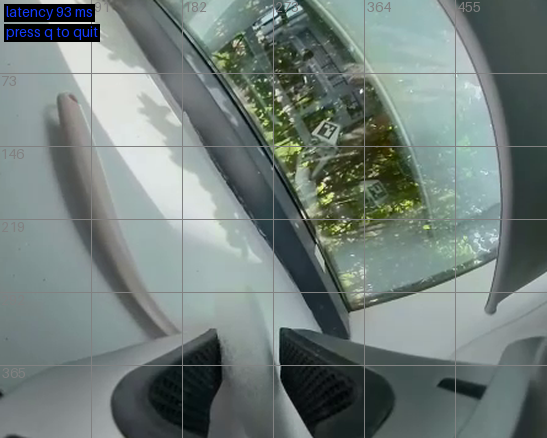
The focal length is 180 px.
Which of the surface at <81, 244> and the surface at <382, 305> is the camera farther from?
The farther one is the surface at <382, 305>.
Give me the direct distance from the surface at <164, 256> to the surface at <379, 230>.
Roughly 374 mm in a straight line.
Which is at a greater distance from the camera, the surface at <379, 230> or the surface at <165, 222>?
Farther: the surface at <379, 230>
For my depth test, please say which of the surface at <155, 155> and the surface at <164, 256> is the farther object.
the surface at <155, 155>
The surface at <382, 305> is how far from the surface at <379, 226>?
It's about 183 mm.
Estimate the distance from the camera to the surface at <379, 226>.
Depth: 352 mm.
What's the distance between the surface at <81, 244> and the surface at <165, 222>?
Roughly 70 mm in a straight line.
